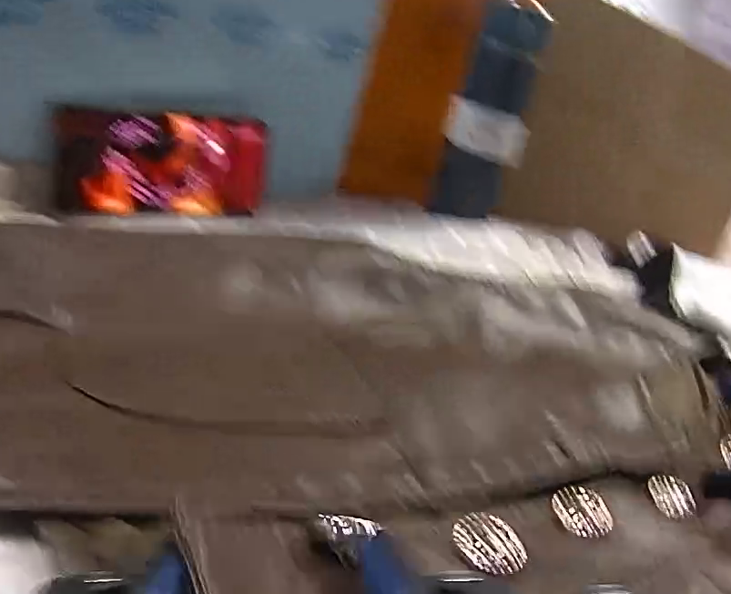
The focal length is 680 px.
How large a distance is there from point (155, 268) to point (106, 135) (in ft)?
0.531

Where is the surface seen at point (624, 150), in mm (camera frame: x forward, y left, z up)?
(744, -303, 175)

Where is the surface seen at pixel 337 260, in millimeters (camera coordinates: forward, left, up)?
(357, 15, 19)

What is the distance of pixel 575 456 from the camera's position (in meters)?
0.255

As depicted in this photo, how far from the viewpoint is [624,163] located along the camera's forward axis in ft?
2.461

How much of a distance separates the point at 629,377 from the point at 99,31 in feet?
1.209

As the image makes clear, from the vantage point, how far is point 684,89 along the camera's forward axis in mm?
733

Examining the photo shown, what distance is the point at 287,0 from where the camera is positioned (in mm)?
462

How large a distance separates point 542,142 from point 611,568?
1.900ft

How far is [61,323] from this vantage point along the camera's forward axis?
0.232 metres

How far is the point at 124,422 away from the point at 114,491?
3.3 cm

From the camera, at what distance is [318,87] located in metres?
0.516

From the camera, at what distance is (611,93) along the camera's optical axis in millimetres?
706

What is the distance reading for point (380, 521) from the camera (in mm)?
192

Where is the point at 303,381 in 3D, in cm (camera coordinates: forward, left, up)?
(25.5, 2.3, -3.2)

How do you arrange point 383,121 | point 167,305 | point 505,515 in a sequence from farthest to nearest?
point 383,121 > point 167,305 > point 505,515

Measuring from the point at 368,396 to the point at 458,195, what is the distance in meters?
0.379

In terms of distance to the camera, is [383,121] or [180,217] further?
[383,121]

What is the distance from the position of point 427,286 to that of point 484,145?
0.866ft

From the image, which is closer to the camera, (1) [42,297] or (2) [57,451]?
(2) [57,451]

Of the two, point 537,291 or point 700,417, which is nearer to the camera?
point 700,417

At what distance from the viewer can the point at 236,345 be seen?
0.262m

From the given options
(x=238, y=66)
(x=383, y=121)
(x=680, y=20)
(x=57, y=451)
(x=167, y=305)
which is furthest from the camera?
(x=680, y=20)
